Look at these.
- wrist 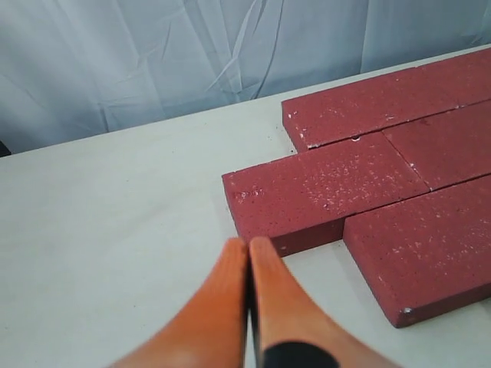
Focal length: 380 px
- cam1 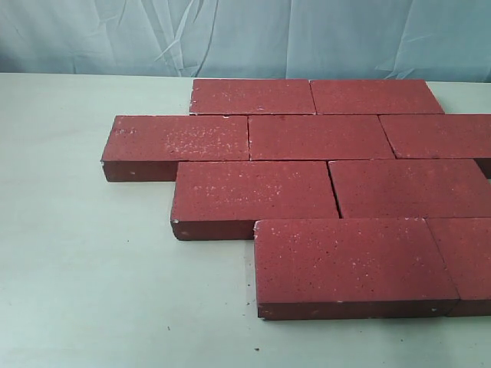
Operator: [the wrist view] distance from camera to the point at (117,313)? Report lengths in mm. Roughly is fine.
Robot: 446
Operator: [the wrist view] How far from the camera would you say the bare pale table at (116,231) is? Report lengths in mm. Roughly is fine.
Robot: 527
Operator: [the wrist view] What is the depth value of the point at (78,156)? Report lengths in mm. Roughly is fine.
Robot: 640
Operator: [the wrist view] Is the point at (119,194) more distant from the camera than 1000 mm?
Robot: Nope
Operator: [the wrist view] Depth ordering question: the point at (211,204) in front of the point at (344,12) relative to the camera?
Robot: Yep
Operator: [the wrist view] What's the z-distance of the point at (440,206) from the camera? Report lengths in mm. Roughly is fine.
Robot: 444
